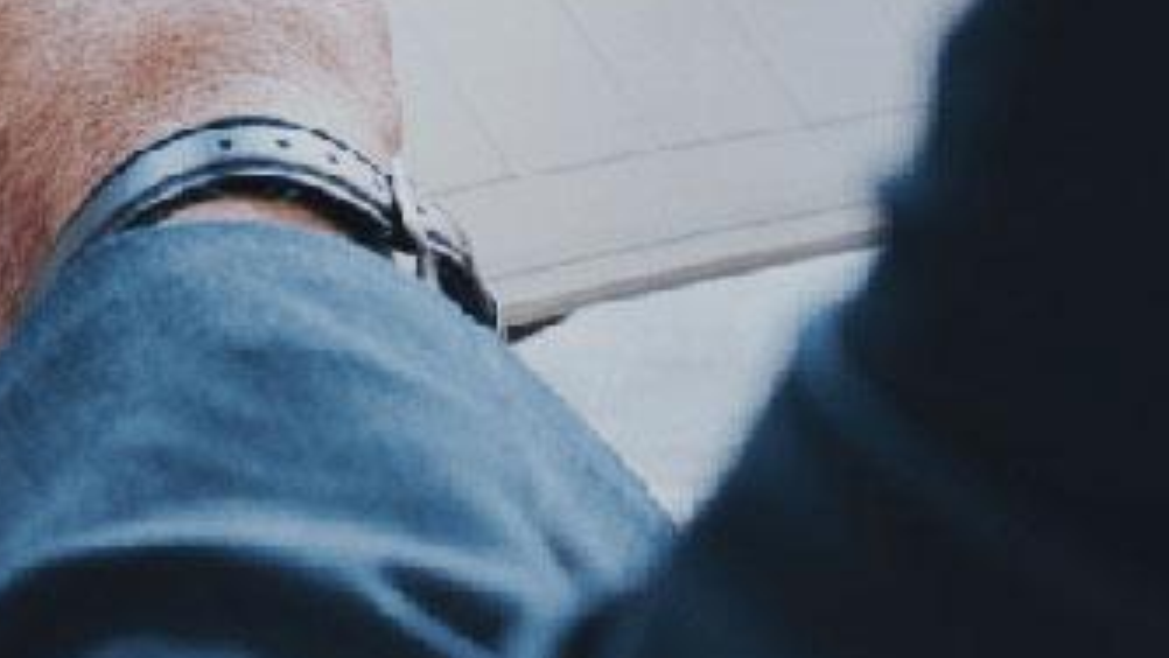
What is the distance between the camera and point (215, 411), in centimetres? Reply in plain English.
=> Point (215, 411) sits about 101 centimetres away.
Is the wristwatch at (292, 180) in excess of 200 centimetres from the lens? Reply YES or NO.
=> NO
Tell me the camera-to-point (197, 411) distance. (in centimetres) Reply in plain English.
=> The depth is 101 centimetres.
